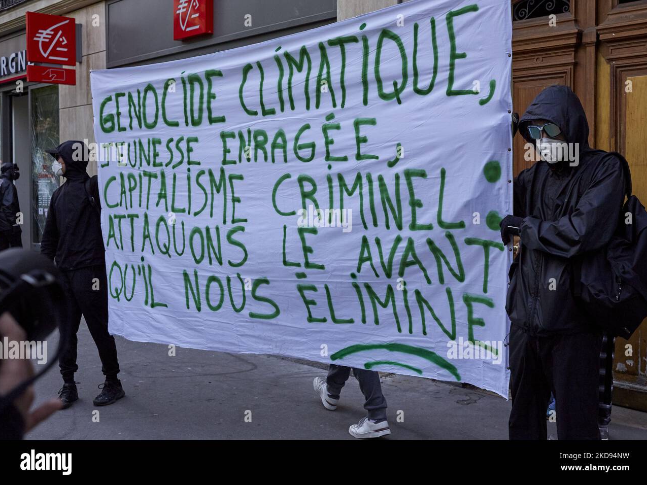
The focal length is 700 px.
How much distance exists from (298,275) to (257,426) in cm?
131

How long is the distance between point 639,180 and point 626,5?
1.26m

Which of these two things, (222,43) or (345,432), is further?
(222,43)

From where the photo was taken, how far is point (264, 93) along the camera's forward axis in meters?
4.37

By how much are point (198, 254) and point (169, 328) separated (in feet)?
1.94

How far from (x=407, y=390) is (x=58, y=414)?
267 cm

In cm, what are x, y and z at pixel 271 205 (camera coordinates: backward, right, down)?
(-434, -32, -23)

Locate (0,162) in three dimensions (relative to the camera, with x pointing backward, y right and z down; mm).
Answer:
(-15106, -6953, -1733)

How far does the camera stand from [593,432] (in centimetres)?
305

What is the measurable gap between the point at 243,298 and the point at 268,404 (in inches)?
49.8

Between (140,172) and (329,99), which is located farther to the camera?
(140,172)

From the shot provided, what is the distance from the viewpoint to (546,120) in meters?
3.16

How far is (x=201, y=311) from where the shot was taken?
4709 millimetres

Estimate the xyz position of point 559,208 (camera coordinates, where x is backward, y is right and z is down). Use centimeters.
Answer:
(-316, 107, -15)

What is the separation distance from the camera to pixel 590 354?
119 inches

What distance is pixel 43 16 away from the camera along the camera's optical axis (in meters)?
11.1

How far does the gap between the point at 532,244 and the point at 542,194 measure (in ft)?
1.05

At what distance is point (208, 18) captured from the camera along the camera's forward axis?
29.2 feet

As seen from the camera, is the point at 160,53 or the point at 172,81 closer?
the point at 172,81

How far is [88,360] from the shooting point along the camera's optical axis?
22.6ft

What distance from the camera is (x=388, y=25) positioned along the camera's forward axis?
12.4 ft

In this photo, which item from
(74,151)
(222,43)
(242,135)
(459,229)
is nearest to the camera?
(459,229)

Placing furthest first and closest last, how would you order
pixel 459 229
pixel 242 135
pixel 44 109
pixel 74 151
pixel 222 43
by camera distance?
pixel 44 109 → pixel 222 43 → pixel 74 151 → pixel 242 135 → pixel 459 229
